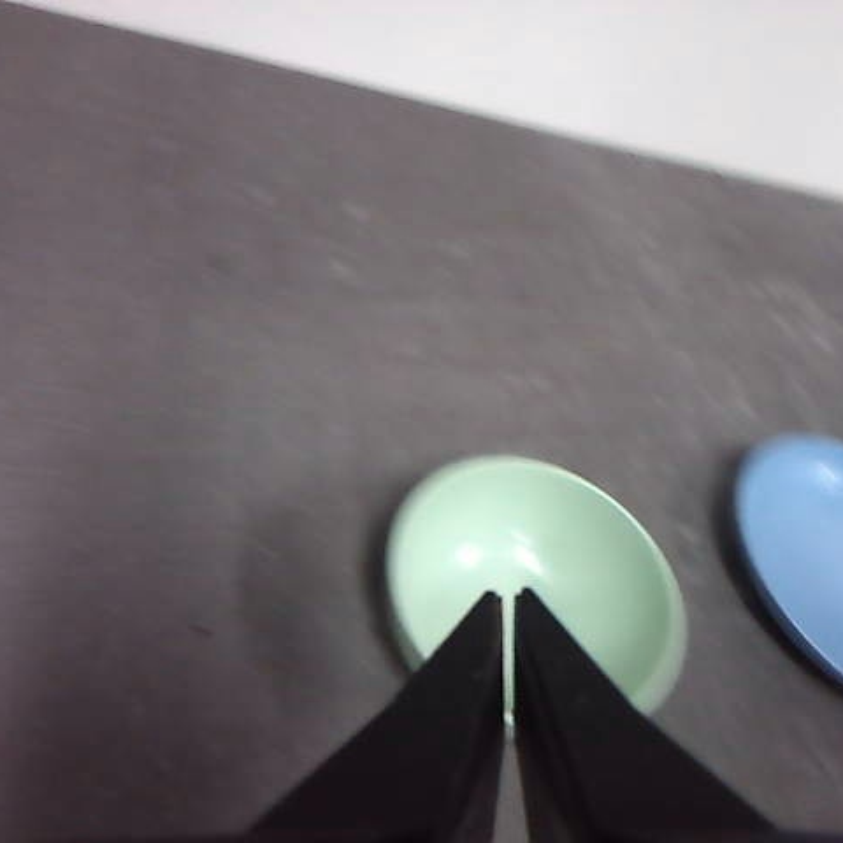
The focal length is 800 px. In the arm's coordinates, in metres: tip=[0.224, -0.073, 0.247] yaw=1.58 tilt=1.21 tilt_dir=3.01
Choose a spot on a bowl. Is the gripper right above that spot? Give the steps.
Bowl: at (540, 561)
Where the gripper would land: below the image
Gap right in the image ≈ 0.086 m
Gap up in the image ≈ 0.178 m
Image right, in the arm's axes = (cos(yaw), sin(yaw)) = (cos(1.58), sin(1.58)) = (-0.009, 1.000)
Image up, in the arm's axes = (-sin(yaw), cos(yaw)) = (-1.000, -0.009)
Move = gap right × image right + gap up × image up = 0.086 × (-0.009, 1.000) + 0.178 × (-1.000, -0.009) = (-0.179, 0.084) m
Goal = tip + move = (0.224, -0.073) + (-0.179, 0.084) = (0.045, 0.011) m
Length of the move = √((-0.179)² + 0.084²) = 0.198 m
Lined up (within 0.02 m)? 0.198 ≥ 0.02, so no
